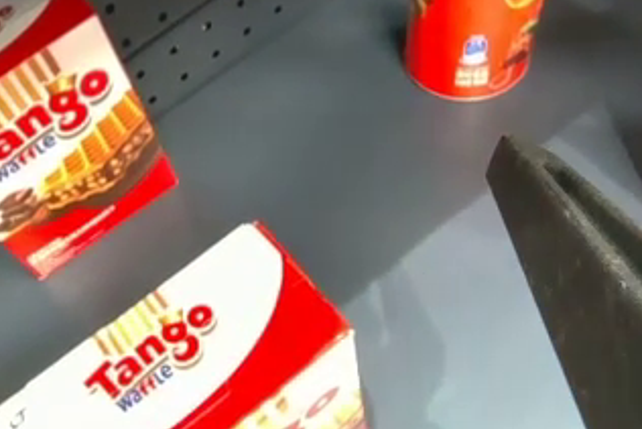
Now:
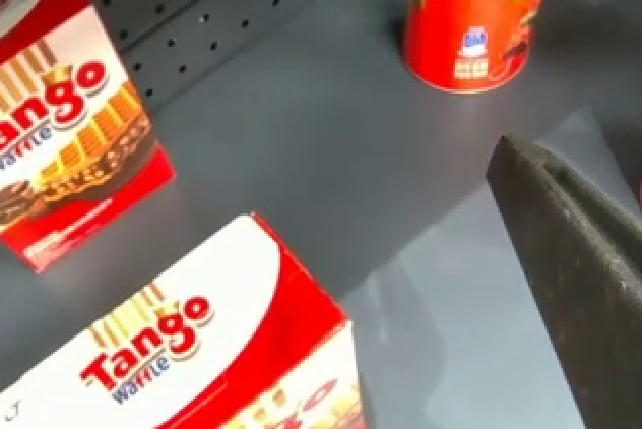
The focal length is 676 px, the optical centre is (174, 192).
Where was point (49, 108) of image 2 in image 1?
[53, 117]
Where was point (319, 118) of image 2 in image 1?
[321, 126]
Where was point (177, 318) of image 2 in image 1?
[181, 326]
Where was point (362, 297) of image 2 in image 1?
[364, 303]
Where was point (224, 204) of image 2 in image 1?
[227, 211]
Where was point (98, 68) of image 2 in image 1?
[101, 76]
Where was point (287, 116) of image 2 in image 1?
[289, 124]
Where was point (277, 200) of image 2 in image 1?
[279, 203]
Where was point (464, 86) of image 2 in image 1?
[464, 93]
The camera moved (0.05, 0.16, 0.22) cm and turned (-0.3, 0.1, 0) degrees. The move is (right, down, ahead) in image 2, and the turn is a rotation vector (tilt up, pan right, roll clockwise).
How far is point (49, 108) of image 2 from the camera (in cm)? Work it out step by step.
Match in image 1: (53, 117)
Lens distortion: small
Corrected for the turn = (53, 117) rotated by (0.3, -0.1, 0) degrees = (52, 113)
Disparity in y = 113 − 108 = 5 px, too small to triangulate
Depth ≈ 30.3 cm
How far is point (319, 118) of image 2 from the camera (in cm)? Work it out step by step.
Match in image 1: (321, 126)
Lens distortion: small
Corrected for the turn = (321, 126) rotated by (0.3, -0.1, 0) degrees = (320, 122)
Disparity in y = 122 − 118 = 4 px, too small to triangulate
Depth ≈ 38.3 cm
